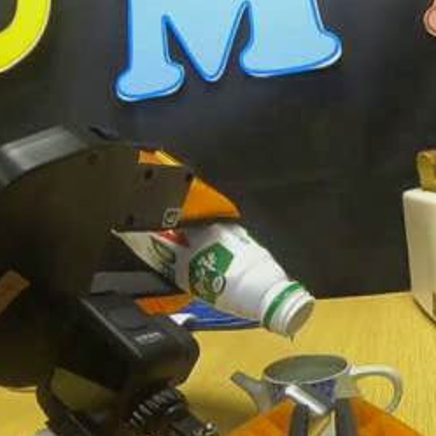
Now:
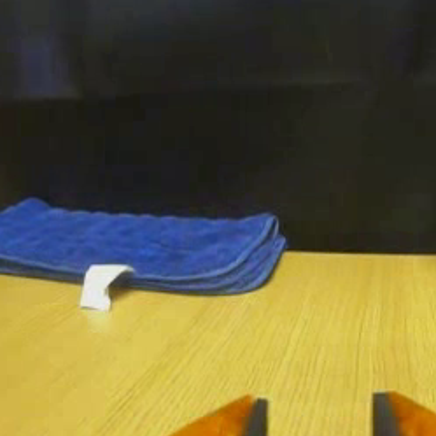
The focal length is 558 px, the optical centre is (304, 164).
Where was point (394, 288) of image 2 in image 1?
[375, 311]
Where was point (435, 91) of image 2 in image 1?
[391, 176]
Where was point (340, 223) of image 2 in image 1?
[337, 274]
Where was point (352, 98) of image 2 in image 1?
[333, 185]
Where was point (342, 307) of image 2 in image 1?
[337, 324]
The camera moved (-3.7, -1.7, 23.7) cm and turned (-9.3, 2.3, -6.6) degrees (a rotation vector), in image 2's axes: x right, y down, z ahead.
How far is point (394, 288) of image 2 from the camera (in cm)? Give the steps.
Same point in image 1: (375, 311)
Lens distortion: too large to triangulate
Estimated depth ≈ 47.8 cm
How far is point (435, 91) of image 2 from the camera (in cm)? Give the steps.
Same point in image 1: (391, 176)
Lens distortion: too large to triangulate
Estimated depth ≈ 54.9 cm
